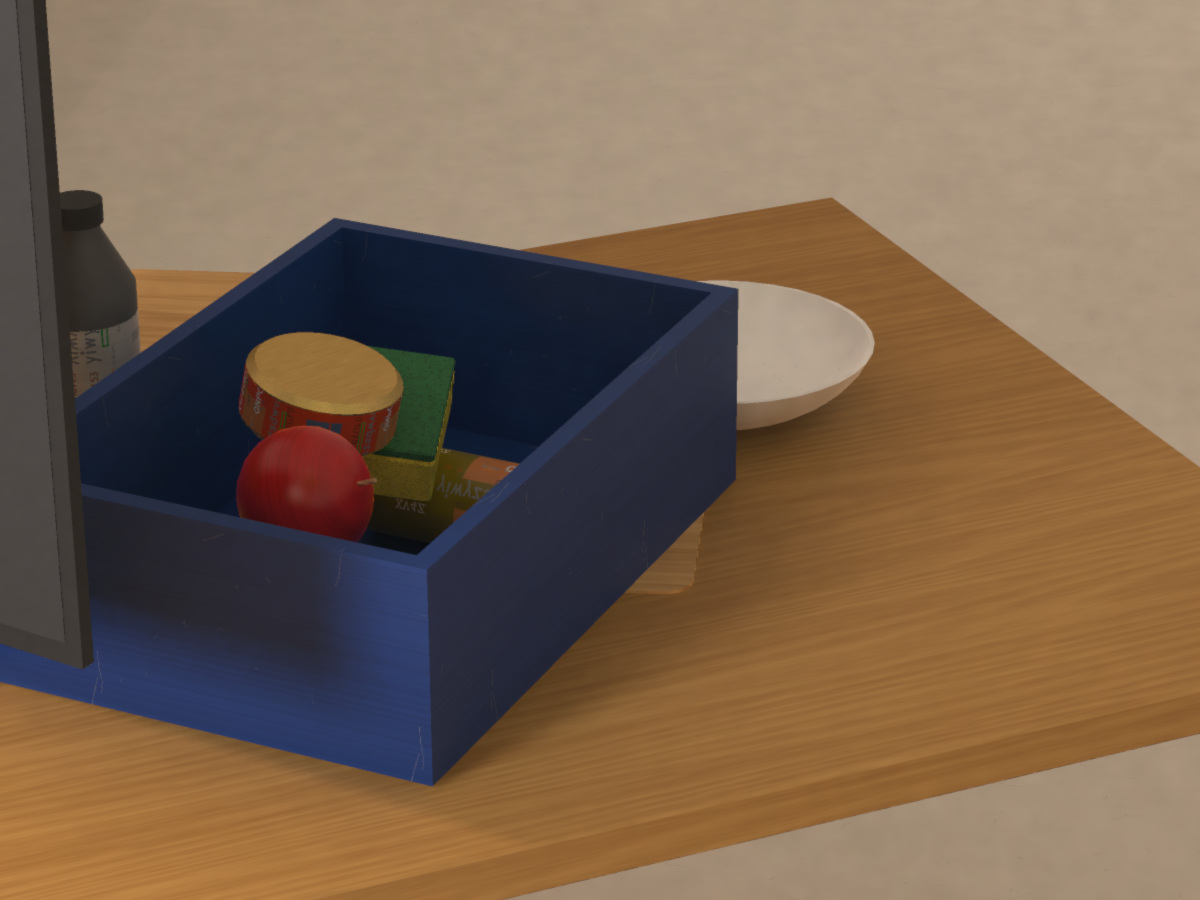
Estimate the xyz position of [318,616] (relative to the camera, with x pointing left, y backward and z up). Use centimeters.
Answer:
(13.8, -175.6, -8.1)

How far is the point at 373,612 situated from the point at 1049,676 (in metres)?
0.369

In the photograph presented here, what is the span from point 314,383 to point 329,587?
0.187m

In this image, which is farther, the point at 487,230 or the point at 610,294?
the point at 487,230

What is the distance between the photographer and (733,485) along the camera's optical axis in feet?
6.809

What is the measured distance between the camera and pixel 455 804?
1755mm

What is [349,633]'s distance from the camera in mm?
1752

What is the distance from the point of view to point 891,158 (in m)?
4.666

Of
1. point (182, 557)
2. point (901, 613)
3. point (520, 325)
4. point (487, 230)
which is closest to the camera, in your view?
point (182, 557)

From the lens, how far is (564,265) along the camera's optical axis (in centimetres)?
205.8

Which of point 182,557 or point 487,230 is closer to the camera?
point 182,557

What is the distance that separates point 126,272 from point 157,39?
3125 mm

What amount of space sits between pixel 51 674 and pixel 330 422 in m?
0.196

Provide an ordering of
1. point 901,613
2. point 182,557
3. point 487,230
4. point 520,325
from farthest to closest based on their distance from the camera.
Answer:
point 487,230 → point 520,325 → point 901,613 → point 182,557

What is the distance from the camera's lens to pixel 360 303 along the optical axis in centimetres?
212.9

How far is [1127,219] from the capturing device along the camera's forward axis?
4.471m

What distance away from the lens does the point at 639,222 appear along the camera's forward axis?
4468 mm

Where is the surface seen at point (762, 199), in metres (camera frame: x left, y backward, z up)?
(-0.205, -4.537, 0.316)

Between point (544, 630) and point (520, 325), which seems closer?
point (544, 630)

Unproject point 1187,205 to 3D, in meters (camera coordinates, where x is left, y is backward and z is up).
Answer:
(-0.738, -4.513, 0.307)

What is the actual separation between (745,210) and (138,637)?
275.2 centimetres

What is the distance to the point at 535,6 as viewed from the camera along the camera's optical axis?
5233 millimetres

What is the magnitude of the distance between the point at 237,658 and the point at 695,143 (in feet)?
9.807
